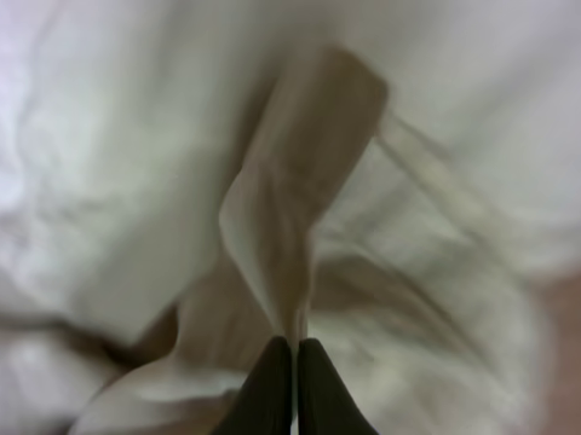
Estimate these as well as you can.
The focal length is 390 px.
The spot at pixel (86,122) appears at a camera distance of 144 mm.
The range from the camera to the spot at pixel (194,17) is 127 mm.
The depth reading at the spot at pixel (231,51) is 130 mm.
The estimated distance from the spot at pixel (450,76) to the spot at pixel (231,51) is 72 mm.
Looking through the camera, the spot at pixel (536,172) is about 136 mm away.
